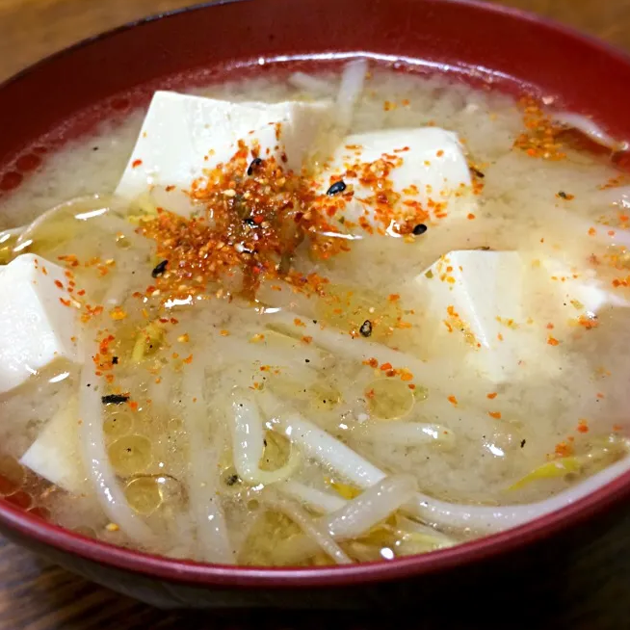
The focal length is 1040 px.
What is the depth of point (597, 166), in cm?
13.2
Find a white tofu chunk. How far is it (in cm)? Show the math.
Pixel: (212, 142)
Endpoints: (127, 165), (331, 109)
Apparent size = √((331 − 127)² + (165 − 109)²) = 212 px
Physical size ≈ 2.7 cm
Distance from the camera = focal length × physical size ÷ apparent size = 1040 × 2.7 ÷ 212 = 13.2 cm
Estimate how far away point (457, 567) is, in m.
0.088
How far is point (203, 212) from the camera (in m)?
0.129
